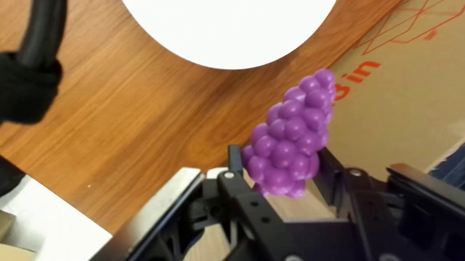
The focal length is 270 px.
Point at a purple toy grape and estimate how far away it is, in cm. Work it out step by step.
Position in the image: (288, 139)
Opposite edges: (266, 117), (323, 147)
Size in pixels = sqrt((323 - 266)**2 + (147 - 117)**2) = 64 px
Physical size ~ 3.8 cm
Distance = focal length * physical size / size in pixels = 270 * 3.8 / 64 = 16.0 cm
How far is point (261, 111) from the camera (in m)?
0.33
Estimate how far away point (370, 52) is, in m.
0.31
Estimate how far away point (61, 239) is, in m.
1.12
